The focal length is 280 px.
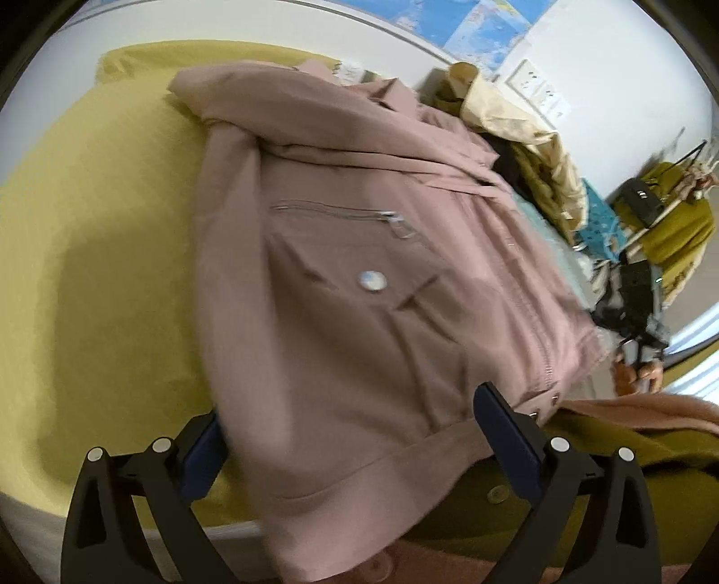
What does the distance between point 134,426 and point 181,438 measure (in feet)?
0.153

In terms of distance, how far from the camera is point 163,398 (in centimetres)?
9.4

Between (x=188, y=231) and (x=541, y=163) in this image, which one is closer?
(x=188, y=231)

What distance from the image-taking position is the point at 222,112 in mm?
144

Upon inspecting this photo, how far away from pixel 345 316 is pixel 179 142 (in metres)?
0.179

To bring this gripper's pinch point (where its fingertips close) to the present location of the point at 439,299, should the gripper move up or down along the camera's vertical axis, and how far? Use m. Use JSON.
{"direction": "up", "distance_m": 0.037}

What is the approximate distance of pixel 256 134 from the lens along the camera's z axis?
15.8 cm

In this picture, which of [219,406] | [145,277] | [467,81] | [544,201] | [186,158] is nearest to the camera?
[219,406]

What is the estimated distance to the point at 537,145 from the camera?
0.354 metres

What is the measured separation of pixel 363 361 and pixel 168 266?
0.363 feet

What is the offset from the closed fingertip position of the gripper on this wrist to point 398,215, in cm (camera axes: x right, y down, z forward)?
(3.1, -9.8, 5.8)

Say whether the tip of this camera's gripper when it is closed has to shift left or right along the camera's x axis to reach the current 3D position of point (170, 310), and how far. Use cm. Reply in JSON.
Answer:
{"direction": "left", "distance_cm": 8.9}

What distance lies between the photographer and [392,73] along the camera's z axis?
1.199 feet

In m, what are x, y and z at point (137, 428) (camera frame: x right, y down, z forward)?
(-0.094, 0.054, 0.082)

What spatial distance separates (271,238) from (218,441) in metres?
0.100

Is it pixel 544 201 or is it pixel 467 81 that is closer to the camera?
pixel 467 81

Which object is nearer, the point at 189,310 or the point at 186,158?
the point at 189,310

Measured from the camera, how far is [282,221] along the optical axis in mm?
145

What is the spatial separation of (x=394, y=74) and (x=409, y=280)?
45.6 cm

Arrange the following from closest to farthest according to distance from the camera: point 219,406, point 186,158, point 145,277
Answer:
point 219,406 < point 145,277 < point 186,158

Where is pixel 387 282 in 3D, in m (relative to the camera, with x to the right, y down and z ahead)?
(0.017, -0.011, 0.151)

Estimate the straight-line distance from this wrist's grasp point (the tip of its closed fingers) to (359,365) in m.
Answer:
0.009

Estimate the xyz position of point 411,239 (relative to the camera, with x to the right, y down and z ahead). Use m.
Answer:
(0.038, -0.043, 0.180)

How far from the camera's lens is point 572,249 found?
479 mm

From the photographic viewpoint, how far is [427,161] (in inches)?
9.20

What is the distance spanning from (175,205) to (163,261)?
1.32 inches

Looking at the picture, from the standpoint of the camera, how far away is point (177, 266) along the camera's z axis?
4.67 inches
